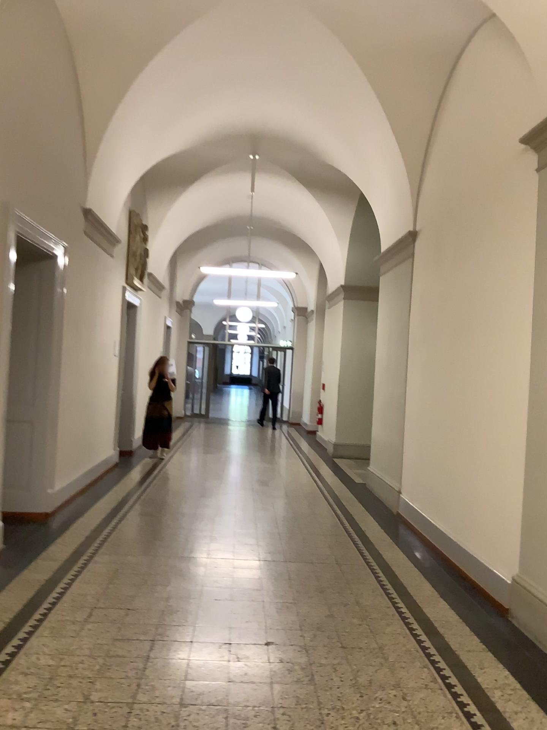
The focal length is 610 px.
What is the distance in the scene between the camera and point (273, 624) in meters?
3.45

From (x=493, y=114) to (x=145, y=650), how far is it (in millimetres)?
4215

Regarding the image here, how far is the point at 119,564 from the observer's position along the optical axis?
427cm

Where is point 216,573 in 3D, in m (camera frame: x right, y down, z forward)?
(-0.40, 1.46, 4.22)

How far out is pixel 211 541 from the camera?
492 centimetres

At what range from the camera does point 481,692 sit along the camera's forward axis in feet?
9.31

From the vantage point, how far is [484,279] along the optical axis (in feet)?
14.9

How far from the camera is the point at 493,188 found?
4414 mm

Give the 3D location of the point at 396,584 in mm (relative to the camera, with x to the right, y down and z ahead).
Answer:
(837, 1529, 4191)

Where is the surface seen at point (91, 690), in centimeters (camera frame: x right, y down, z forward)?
(-81, 143, 266)

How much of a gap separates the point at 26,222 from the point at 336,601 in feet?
11.4

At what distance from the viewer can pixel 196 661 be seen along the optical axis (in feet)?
9.77

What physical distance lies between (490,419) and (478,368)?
467 mm

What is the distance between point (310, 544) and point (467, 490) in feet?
4.38

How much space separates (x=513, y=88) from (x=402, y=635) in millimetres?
3613

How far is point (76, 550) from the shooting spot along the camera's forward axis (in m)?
4.50

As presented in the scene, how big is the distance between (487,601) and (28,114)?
4.72 m

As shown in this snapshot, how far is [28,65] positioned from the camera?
14.8 feet
